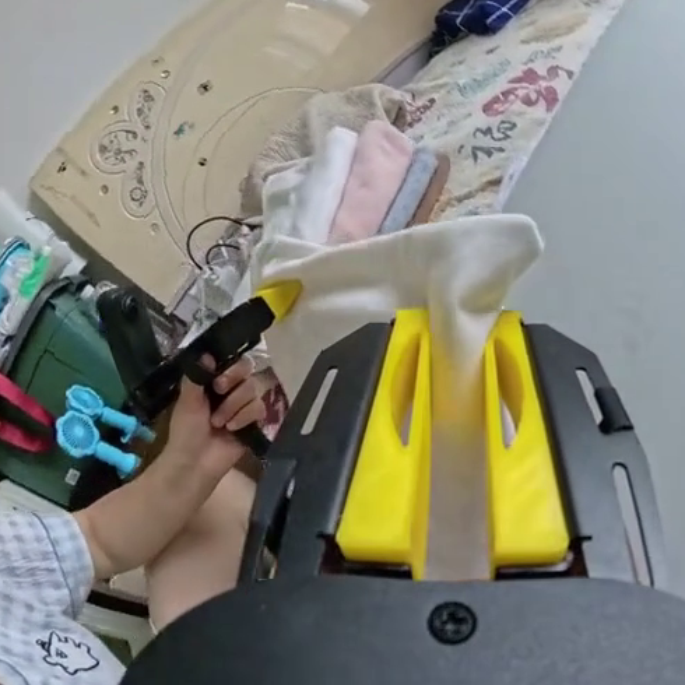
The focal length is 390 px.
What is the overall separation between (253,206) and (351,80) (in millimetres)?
793

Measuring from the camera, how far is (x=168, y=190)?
52.07 inches

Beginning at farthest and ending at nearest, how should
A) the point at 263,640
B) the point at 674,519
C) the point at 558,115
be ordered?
the point at 558,115
the point at 674,519
the point at 263,640

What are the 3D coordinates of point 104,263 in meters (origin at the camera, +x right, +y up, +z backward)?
(-0.855, 0.256, -1.286)

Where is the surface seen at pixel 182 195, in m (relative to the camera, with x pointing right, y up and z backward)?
(-0.597, 0.507, -1.340)

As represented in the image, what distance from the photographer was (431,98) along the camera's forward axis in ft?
3.403

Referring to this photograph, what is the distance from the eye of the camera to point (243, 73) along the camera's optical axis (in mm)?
1296

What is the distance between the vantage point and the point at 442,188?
0.744 metres

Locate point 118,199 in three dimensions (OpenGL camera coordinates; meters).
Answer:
(-0.828, 0.480, -1.279)

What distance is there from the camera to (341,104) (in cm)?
112.4

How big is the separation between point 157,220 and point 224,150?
0.343 m

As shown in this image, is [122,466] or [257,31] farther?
[257,31]

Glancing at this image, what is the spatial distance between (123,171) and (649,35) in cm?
161.1

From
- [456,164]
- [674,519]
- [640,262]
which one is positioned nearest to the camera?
[674,519]

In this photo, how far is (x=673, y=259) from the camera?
295 millimetres

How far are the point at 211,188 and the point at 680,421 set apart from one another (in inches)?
58.69

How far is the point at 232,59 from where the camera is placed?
1274 millimetres

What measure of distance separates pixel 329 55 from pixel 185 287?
106.0 centimetres

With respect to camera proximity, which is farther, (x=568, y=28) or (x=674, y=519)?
(x=568, y=28)

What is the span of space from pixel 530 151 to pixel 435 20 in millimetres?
1350

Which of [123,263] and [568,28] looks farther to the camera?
[123,263]

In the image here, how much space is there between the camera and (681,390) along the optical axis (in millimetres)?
236

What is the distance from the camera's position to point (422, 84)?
114.0 centimetres
